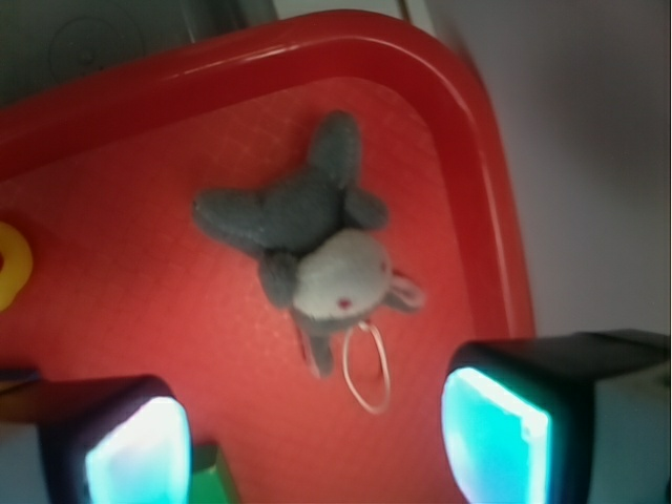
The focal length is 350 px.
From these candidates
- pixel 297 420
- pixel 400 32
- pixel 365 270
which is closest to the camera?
pixel 365 270

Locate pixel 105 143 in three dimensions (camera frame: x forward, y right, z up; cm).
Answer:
(11.9, -7.6, 4.1)

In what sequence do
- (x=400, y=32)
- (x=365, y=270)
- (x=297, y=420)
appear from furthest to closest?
(x=297, y=420), (x=400, y=32), (x=365, y=270)

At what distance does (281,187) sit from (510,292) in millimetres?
105

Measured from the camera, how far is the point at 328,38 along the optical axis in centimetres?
12.1

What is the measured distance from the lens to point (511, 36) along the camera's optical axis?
113 mm

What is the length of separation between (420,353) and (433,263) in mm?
42

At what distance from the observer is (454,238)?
15.1cm

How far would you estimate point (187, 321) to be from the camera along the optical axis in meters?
0.134

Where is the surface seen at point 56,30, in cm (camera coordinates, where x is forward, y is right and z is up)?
(12.7, -10.8, 9.3)

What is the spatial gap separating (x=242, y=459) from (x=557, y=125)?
17.9cm

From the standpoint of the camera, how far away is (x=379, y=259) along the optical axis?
0.105m

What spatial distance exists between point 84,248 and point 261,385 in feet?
0.286

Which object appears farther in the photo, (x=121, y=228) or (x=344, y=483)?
(x=344, y=483)

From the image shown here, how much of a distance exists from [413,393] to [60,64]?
208 millimetres

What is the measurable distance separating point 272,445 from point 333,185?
11.5cm

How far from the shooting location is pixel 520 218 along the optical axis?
0.136 meters

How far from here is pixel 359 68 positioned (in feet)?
0.433

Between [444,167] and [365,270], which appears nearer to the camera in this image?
[365,270]

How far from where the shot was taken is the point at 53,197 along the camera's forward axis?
11.8 centimetres

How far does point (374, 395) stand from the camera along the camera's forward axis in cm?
15.5

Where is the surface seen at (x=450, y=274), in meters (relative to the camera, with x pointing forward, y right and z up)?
(0.154, 0.059, -0.008)
